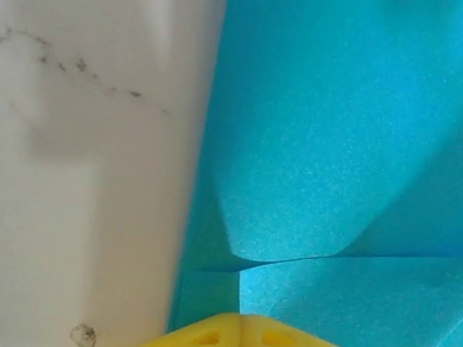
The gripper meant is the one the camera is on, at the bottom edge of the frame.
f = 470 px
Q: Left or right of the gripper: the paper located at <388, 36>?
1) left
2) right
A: 2
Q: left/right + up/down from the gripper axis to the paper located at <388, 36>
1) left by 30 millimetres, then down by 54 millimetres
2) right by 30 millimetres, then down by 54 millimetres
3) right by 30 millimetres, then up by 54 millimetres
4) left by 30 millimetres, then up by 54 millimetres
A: 3
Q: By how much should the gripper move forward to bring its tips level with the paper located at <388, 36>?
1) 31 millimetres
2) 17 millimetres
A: 1
